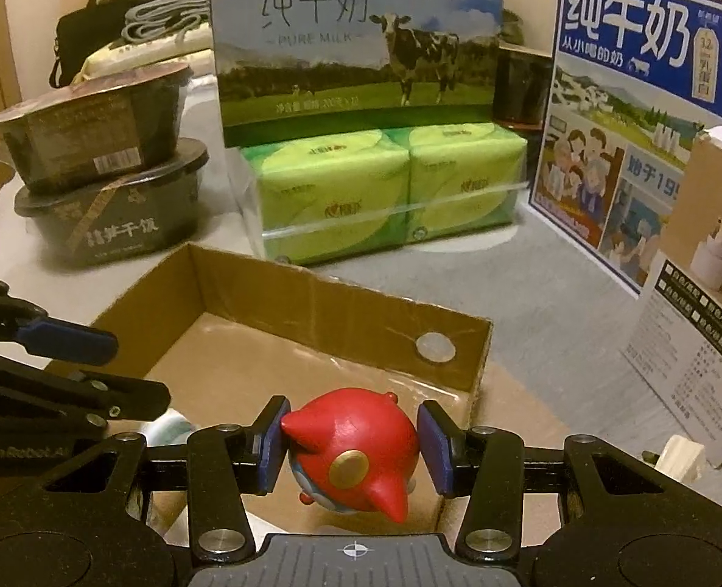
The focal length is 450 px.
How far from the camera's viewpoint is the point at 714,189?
20.5 cm

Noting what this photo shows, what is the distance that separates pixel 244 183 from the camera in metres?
0.384

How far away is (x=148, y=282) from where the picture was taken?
0.271 metres

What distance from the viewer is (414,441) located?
127mm

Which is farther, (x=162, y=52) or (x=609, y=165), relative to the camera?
(x=162, y=52)

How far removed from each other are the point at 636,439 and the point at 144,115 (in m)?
0.459

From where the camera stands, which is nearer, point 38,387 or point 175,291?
point 38,387

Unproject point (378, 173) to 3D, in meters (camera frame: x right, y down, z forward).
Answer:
(0.014, -0.098, 0.362)

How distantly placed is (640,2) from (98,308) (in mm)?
534

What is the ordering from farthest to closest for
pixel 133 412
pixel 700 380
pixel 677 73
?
pixel 677 73 → pixel 700 380 → pixel 133 412

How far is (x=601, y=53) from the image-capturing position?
13.01 inches

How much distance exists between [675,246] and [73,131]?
0.472 m

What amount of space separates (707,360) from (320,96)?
0.364 m

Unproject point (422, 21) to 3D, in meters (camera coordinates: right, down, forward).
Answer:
(0.056, -0.243, 0.352)

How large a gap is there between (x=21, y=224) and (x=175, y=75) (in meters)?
0.326

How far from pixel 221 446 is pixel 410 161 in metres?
0.325

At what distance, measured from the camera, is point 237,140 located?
369mm

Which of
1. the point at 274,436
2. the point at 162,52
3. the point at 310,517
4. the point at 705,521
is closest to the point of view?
the point at 705,521

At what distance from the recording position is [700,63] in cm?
23.9

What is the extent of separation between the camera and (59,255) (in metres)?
0.384

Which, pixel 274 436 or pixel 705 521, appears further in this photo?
pixel 274 436

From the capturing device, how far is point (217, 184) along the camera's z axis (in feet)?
1.706

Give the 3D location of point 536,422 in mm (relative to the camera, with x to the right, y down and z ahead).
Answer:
(112, 82, 267)
